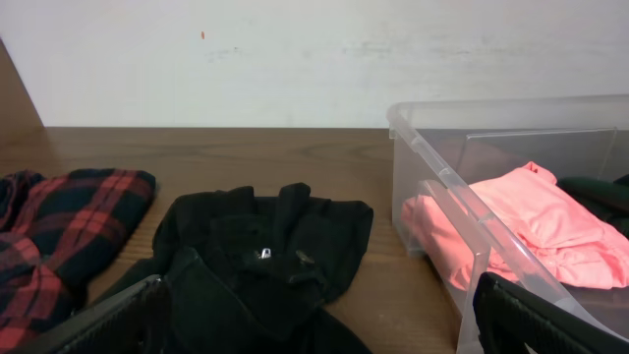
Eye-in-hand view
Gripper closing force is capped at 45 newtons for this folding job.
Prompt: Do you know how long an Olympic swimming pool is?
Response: An Olympic swimming pool is 50 metres long.

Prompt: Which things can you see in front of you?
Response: I can see a red and dark plaid cloth, a black garment, a clear bin, pink cloth, a dark cloth in the bin, a wooden surface and a white wall.

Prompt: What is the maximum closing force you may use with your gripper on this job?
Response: The closing force is capped at 45 newtons.

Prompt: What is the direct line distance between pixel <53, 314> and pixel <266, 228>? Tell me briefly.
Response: Estimated: 16.8 centimetres.

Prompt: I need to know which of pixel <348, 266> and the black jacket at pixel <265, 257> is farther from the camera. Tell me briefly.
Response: The farther one is pixel <348, 266>.

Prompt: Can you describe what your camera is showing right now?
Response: Dark and plaid clothes lie on a wooden surface against a white wall, next to a clear plastic bin holding pink and dark cloth, with black gripper fingers at the bottom edge.

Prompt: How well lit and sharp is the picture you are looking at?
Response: Evenly lit and fairly sharp

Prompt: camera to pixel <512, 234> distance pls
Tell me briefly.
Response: Pixel <512, 234> sits about 16.5 centimetres away.

